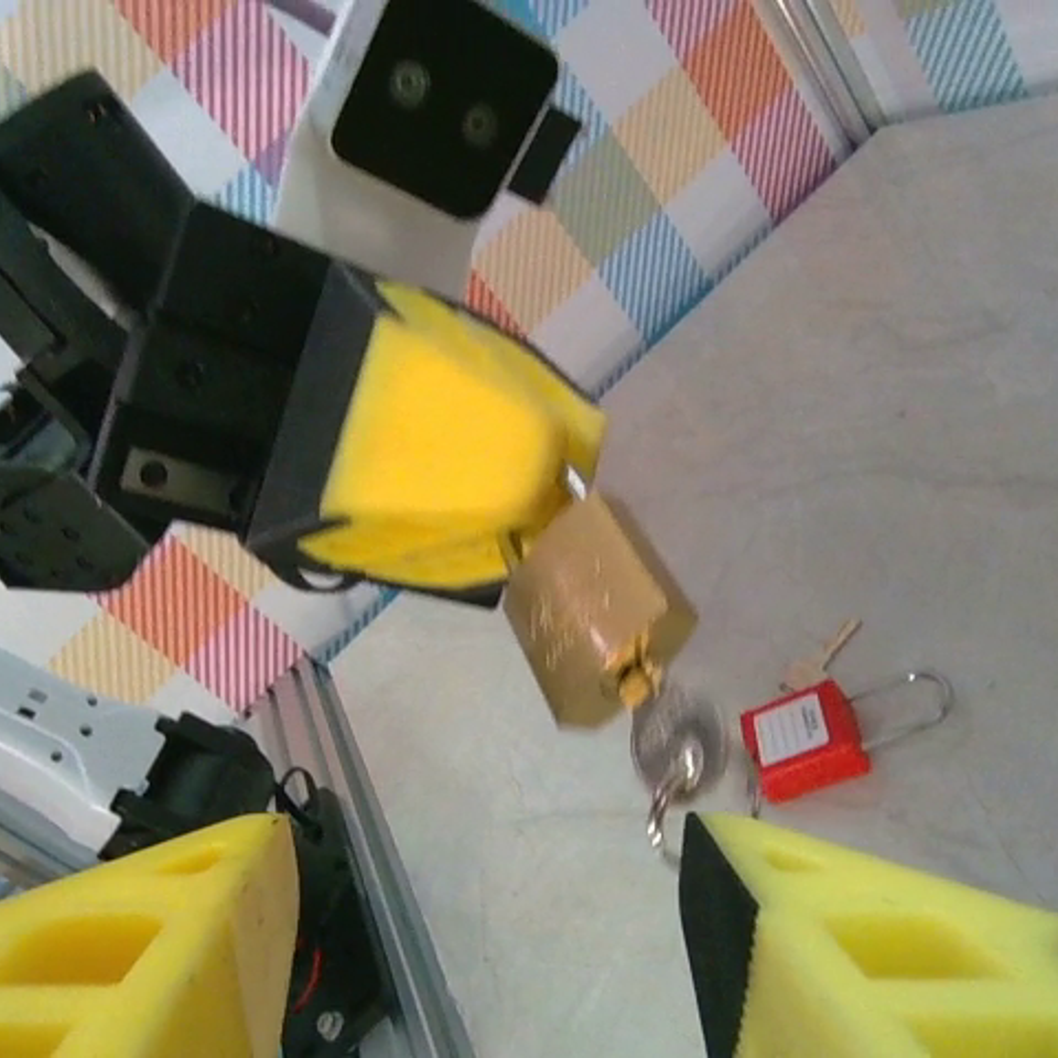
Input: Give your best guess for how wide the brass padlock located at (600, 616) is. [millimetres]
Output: Approximately 24 mm
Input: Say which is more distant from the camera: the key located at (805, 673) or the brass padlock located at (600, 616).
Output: The key
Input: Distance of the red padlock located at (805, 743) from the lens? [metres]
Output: Approximately 0.359 m
